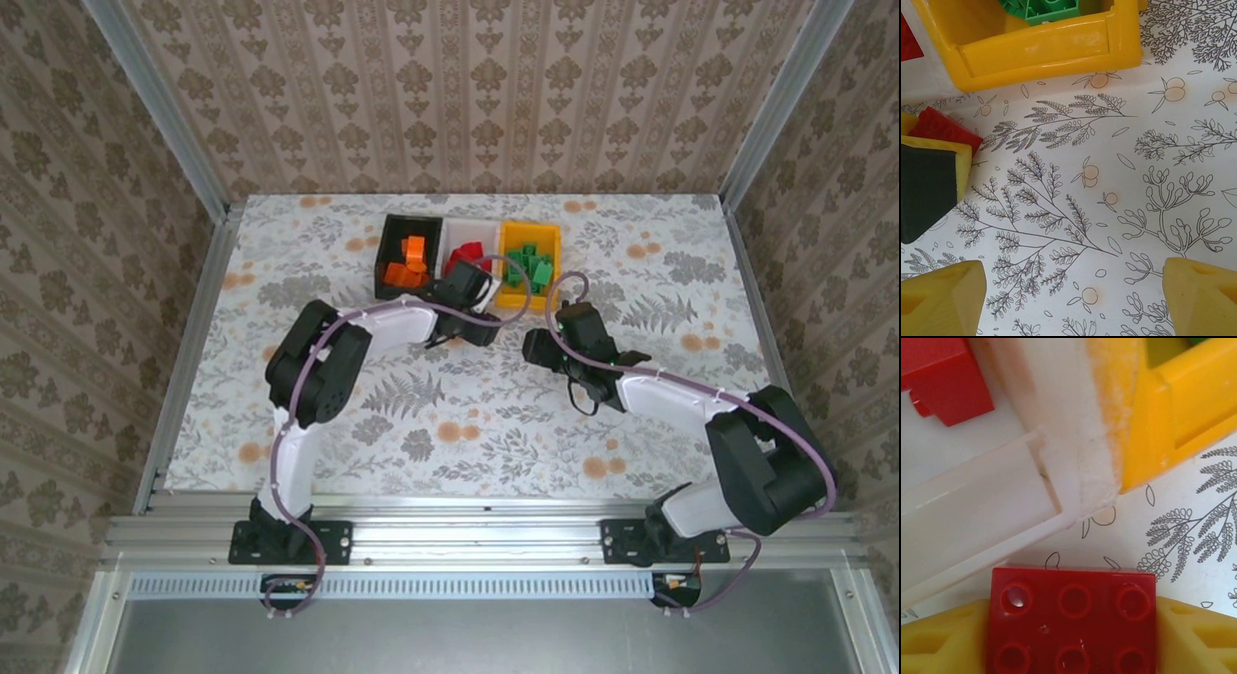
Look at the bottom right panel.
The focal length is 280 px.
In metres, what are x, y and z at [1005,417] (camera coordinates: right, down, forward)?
(-0.024, -0.033, 0.104)

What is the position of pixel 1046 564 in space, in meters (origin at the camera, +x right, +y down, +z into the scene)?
(-0.008, 0.021, 0.100)

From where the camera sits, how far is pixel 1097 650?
0.077 meters

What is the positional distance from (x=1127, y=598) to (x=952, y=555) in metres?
0.049

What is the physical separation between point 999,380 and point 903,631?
3.43 inches

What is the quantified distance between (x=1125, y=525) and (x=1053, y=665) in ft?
0.170

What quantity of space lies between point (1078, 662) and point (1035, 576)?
0.085ft

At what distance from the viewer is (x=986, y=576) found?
0.097 metres

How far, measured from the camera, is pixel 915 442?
0.335ft

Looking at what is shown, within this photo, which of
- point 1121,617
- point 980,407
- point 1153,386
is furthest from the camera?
point 980,407

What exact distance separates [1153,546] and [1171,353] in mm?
75

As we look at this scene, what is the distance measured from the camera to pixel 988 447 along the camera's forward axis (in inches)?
4.03

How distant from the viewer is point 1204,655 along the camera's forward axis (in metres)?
0.059

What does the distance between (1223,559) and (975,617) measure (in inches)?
3.43

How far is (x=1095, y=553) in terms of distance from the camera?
0.331ft

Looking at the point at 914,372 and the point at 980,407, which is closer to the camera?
the point at 914,372

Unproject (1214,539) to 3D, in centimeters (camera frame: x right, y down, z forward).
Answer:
(5.4, 1.2, 10.3)

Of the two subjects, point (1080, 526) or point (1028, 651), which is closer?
point (1028, 651)

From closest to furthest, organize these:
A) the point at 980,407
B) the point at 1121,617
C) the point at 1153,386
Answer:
the point at 1153,386 → the point at 1121,617 → the point at 980,407

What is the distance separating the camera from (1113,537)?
102 mm

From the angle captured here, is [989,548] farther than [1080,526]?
No

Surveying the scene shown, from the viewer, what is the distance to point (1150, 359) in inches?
4.24

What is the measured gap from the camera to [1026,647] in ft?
0.247
